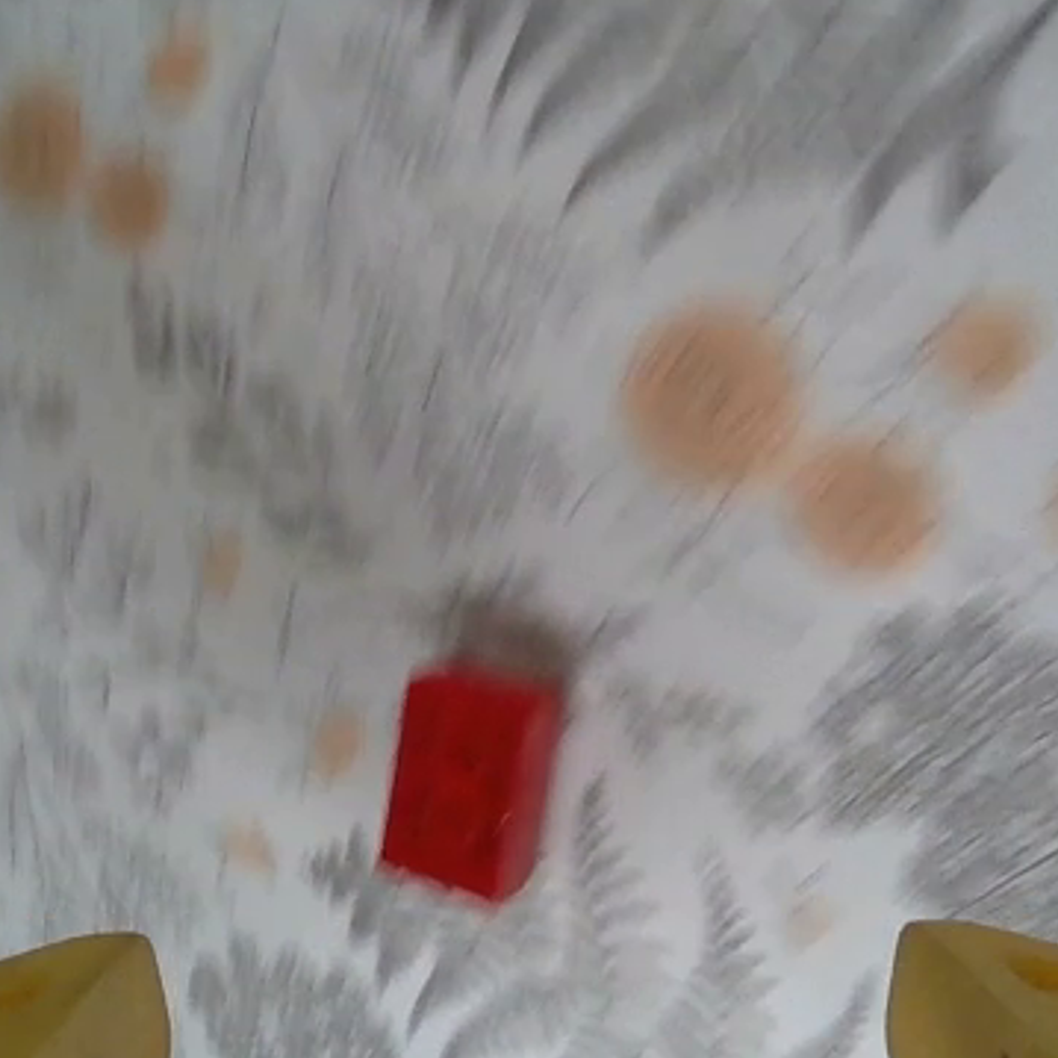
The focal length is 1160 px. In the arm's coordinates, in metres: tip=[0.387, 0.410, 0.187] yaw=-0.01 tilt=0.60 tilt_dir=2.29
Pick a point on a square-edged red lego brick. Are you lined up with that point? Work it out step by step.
Square-edged red lego brick: at (481, 732)
Where the gripper would land if lowered vertically: (845, 702)
Gap right in the image ≈ -0.075 m
Gap up in the image ≈ -0.007 m
Image right, in the arm's axes = (cos(yaw), sin(yaw)) = (cos(-0.01), sin(-0.01)) = (1.000, -0.010)
Image up, in the arm's axes = (-sin(yaw), cos(yaw)) = (0.010, 1.000)
Move = gap right × image right + gap up × image up = -0.075 × (1.000, -0.010) + (-0.007) × (0.010, 1.000) = (-0.075, -0.006) m
Goal = tip + move = (0.387, 0.410) + (-0.075, -0.006) = (0.312, 0.404) m
Length of the move = √((-0.075)² + (-0.006)²) = 0.075 m
Lined up (within 0.02 m)? 0.075 ≥ 0.02, so no
